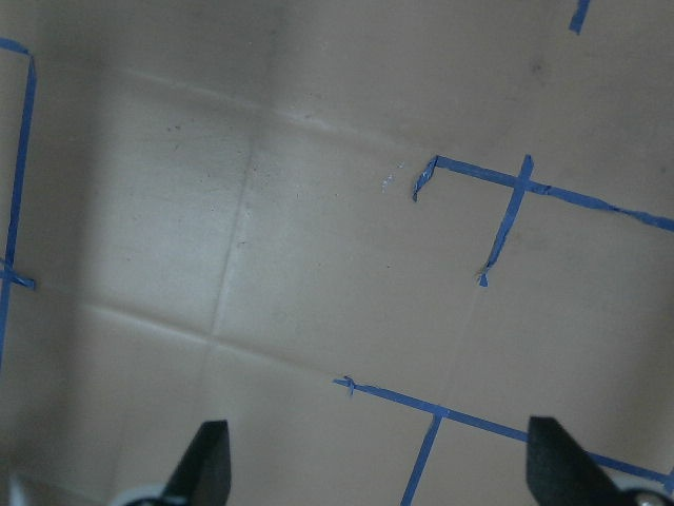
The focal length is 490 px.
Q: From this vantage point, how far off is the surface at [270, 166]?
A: Approximately 477 millimeters.
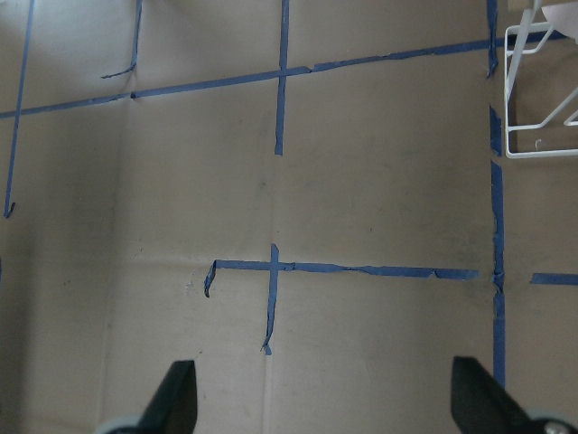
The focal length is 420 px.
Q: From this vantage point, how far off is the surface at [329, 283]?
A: Approximately 471 millimeters.
